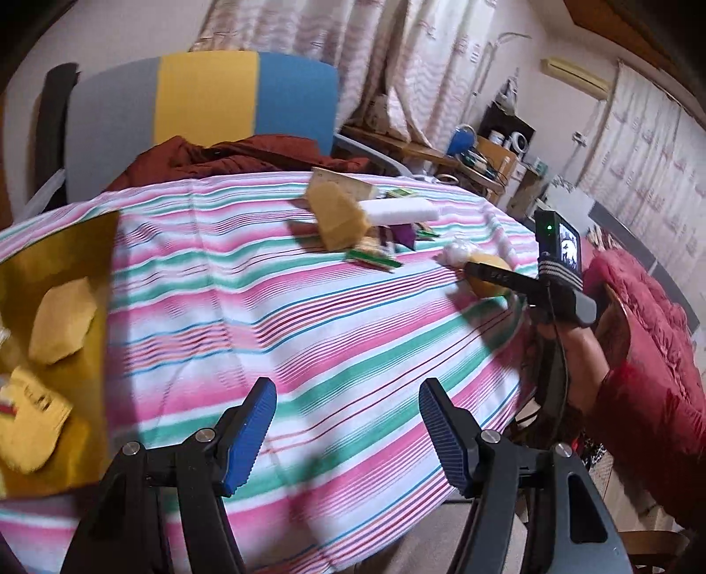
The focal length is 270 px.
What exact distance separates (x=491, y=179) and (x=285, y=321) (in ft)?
6.750

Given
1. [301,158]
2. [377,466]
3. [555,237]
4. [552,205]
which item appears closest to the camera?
[377,466]

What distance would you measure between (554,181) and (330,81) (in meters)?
2.617

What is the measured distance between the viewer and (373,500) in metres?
0.139

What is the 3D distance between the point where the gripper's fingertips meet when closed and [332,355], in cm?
8.0

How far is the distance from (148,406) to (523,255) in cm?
68.0

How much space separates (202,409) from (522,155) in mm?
3033

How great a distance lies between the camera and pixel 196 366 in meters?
0.171

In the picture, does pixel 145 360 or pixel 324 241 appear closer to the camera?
pixel 145 360

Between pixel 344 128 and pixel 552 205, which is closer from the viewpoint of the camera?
pixel 344 128

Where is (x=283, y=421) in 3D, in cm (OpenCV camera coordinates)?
(-4.1, 7.4, 16.3)

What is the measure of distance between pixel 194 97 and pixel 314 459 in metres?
1.081

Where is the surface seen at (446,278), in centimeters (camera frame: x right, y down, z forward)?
(13.1, -4.0, 33.9)

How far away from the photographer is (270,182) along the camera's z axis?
0.442 metres

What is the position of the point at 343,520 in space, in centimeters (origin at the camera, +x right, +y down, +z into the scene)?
(-0.2, 12.6, 12.6)

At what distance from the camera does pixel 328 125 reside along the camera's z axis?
3.236 ft

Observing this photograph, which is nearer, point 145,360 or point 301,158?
point 145,360

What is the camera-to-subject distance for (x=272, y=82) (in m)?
0.746

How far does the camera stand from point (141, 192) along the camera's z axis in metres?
0.334

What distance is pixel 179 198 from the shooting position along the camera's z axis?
339mm

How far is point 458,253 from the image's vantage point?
1.154ft

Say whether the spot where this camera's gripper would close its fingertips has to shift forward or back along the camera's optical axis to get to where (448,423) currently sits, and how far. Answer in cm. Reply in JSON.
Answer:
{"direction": "back", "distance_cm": 4.9}

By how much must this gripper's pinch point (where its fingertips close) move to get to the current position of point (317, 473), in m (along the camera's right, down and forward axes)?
(-0.018, 0.066, 0.013)

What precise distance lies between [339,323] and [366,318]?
1.12 inches

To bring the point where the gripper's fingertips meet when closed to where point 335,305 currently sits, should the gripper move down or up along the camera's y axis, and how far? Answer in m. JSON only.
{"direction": "up", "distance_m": 0.038}

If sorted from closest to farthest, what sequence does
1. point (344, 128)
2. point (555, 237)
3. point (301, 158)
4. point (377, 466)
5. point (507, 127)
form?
point (377, 466) < point (555, 237) < point (301, 158) < point (344, 128) < point (507, 127)

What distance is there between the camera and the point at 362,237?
1.040 feet
